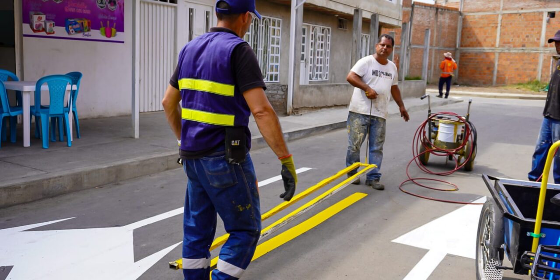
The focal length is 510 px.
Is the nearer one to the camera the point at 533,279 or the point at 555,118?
the point at 533,279

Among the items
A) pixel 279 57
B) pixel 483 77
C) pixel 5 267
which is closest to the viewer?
pixel 5 267

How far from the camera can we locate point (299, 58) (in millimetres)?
13766

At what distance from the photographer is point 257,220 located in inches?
125

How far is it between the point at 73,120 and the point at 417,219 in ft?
24.5

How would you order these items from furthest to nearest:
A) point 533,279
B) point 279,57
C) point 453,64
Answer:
point 453,64 → point 279,57 → point 533,279

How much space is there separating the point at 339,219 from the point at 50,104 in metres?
4.79

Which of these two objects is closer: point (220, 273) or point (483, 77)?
point (220, 273)

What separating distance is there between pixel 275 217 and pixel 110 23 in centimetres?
711

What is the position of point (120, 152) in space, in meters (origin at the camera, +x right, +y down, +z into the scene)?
(-2.38, 0.19, 7.70)

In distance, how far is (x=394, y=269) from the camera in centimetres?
432

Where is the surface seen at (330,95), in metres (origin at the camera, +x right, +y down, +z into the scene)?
(1.57, -1.38, 15.98)

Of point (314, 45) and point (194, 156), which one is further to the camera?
point (314, 45)

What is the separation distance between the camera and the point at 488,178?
4.33m

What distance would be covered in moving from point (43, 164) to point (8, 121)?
2.55m

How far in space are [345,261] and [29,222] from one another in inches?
126

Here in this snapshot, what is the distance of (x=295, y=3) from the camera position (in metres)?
13.2

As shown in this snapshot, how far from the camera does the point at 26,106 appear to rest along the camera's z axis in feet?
24.5

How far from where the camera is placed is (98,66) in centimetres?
1074

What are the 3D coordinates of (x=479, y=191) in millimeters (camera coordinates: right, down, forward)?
(2760, 711, 7102)

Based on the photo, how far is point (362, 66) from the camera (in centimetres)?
688

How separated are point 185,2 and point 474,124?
27.4 feet

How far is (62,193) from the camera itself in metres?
6.32
